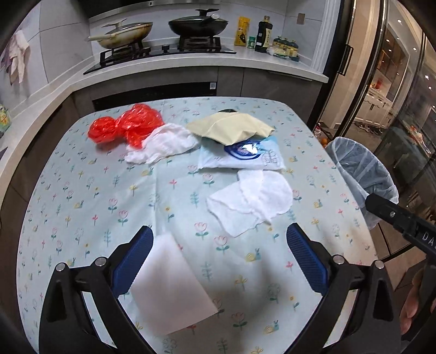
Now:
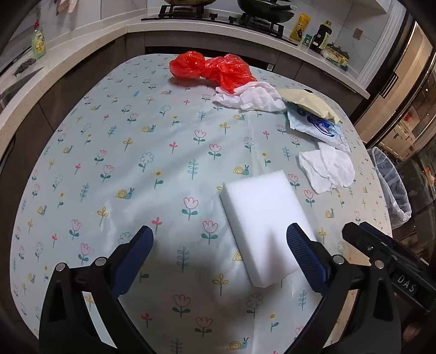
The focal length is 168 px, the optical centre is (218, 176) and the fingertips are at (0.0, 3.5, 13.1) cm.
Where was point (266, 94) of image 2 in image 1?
[170, 138]
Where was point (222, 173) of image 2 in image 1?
[127, 238]
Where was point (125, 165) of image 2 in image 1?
[67, 240]
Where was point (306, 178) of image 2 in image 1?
[218, 222]
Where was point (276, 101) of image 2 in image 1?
[187, 139]
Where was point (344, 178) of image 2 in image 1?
[279, 204]
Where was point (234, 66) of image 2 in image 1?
[136, 119]
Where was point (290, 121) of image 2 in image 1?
[201, 158]
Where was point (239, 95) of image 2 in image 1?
[145, 148]
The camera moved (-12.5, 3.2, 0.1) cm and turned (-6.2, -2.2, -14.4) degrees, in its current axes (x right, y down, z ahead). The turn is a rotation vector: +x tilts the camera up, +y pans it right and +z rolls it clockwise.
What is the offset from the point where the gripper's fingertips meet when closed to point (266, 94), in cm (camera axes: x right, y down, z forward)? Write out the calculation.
Match in image 1: (170, 138)
Lens distortion: too large to triangulate
Depth by eye ~ 24.7 cm
Right of the camera ~ 7.9 cm
Down from the camera ~ -13.6 cm
Offset = (right, down, depth) - fingertips = (7.9, -13.6, 24.7) - (0.0, 3.5, 13.1) = (7.9, -17.1, 11.6) cm
Between the fingers? no
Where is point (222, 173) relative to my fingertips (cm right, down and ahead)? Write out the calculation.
Match in image 1: (127, 238)
Lens distortion: too large to triangulate
Depth by eye ~ 19.1 cm
Right of the camera = (x - centre x) * depth / focal length = (222 - 218) * 19.1 / 168 = 0.5 cm
Down from the camera = (y - centre y) * depth / focal length = (173 - 176) * 19.1 / 168 = -0.3 cm
Offset = (right, down, depth) - fingertips = (0.5, -0.3, 19.1) - (0.0, 3.5, 13.1) = (0.5, -3.8, 6.0) cm
Between the fingers? no
